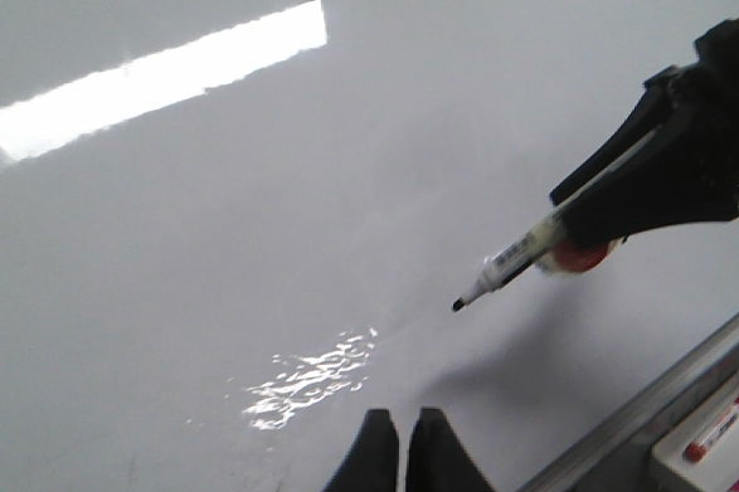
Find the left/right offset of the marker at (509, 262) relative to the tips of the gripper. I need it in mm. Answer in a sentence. Taken left-right from the claw, the marker at (509, 262) is located 55 millimeters right.
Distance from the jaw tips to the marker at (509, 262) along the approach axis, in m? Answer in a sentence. Depth-wise, along the approach, the marker at (509, 262) lies in front of the fingers by 0.188 meters.
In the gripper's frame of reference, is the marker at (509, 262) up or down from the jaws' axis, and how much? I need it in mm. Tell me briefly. The gripper should go 28 millimeters down.
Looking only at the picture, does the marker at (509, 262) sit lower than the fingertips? No.
